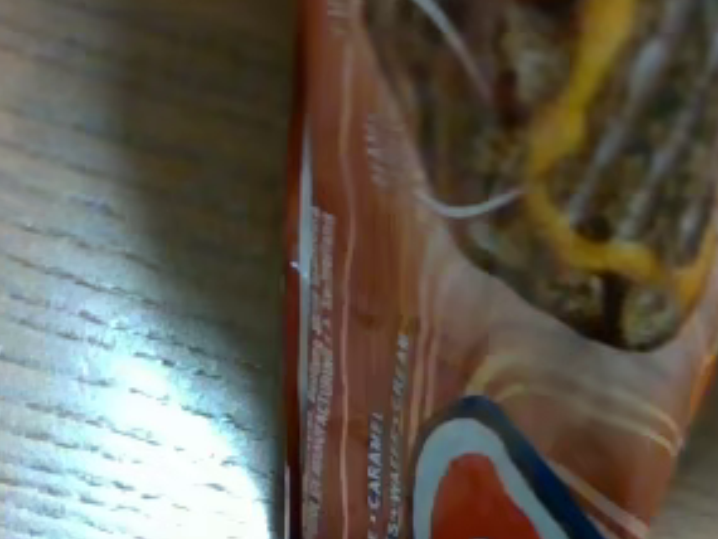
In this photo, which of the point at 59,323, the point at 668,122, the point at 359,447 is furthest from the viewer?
the point at 59,323

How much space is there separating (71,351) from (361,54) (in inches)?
2.05

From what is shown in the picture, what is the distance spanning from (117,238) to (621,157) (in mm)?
55

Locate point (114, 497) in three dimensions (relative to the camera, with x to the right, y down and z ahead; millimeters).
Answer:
(-29, 27, 98)

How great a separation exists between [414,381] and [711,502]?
54 millimetres

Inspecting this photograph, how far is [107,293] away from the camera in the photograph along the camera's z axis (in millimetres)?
88

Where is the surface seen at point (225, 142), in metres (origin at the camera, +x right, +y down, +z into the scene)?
(-0.013, -0.012, 0.081)

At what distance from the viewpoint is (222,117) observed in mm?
80

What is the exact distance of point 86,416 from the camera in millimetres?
94

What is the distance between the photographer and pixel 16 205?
0.085m

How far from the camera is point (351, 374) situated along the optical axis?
6.7 cm

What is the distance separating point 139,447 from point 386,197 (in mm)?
52

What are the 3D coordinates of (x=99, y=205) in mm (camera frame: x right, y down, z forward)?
(-26, -6, 84)

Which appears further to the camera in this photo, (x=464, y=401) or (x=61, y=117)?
(x=61, y=117)

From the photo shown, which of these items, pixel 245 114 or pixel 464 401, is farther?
pixel 245 114

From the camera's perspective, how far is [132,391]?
9.2 centimetres

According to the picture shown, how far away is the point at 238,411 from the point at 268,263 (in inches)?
0.73

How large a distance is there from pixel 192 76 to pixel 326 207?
0.074 ft

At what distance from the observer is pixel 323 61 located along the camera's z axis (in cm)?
6.1

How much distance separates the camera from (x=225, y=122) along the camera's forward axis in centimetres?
8.0

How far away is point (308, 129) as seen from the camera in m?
0.067

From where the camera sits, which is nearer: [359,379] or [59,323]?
[359,379]

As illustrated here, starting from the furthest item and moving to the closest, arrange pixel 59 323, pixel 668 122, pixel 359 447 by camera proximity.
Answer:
pixel 59 323, pixel 359 447, pixel 668 122
